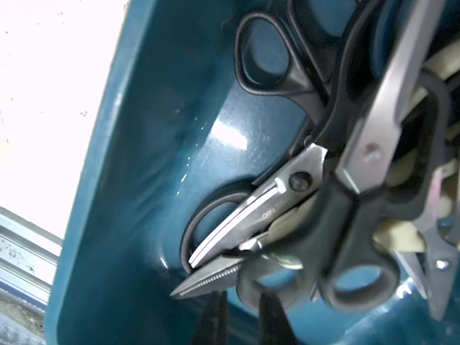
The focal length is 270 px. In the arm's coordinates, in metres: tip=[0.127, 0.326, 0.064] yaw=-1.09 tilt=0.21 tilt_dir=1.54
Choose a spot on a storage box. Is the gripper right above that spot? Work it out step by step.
Storage box: pixel (132, 208)
Spot straight below the gripper: (247, 238)
Gap right in the picture: about -0.046 m
Gap up in the picture: about 0.022 m
Picture right, in the arm's axes = (cos(yaw), sin(yaw)) = (cos(-1.09), sin(-1.09)) = (0.462, -0.887)
Picture up, in the arm's axes = (-sin(yaw), cos(yaw)) = (0.887, 0.462)
Move = gap right * picture right + gap up * picture up = -0.046 * (0.462, -0.887) + 0.022 * (0.887, 0.462) = (-0.002, 0.051) m
Target = tip + move = (0.127, 0.326) + (-0.002, 0.051) = (0.125, 0.377) m
Length of the move = sqrt((-0.002)^2 + 0.051^2) = 0.051 m
Lined up (within 0.02 m)? 0.051 >= 0.02, so no
